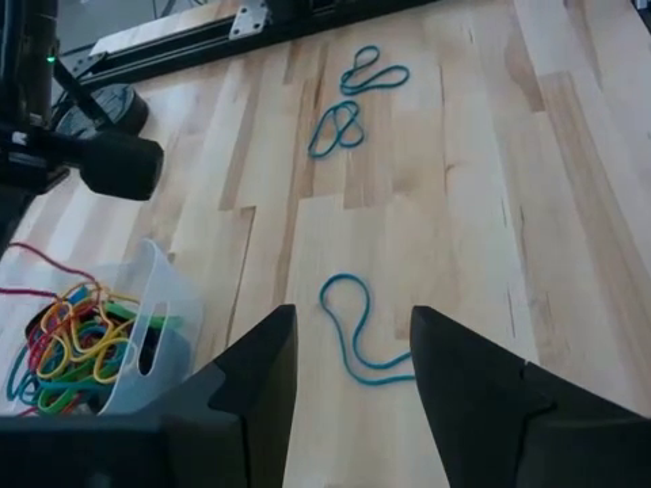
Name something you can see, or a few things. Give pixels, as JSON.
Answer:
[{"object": "blue band", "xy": [354, 326]}]

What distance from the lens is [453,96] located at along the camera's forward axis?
42.5 centimetres

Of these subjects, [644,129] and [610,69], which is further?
[610,69]

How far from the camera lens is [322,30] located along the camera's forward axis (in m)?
0.564

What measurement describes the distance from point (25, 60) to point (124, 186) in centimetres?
7.7

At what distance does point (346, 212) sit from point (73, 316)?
240mm

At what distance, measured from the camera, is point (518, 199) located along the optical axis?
34.0 cm

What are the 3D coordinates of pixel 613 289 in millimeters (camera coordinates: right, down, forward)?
(184, 29, 282)

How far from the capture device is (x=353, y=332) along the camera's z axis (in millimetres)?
319

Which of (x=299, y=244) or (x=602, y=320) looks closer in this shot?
(x=602, y=320)

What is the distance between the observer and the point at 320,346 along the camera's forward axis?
1.052 ft

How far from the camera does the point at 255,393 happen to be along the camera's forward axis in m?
0.064

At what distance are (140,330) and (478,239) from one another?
0.248 metres

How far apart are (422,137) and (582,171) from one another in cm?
13.5

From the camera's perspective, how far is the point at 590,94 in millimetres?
376

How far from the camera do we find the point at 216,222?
1.402ft

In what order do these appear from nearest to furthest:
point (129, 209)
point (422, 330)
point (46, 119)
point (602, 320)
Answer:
point (422, 330), point (46, 119), point (602, 320), point (129, 209)

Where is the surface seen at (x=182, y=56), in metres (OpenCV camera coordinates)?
(-0.202, -0.264, 0.613)
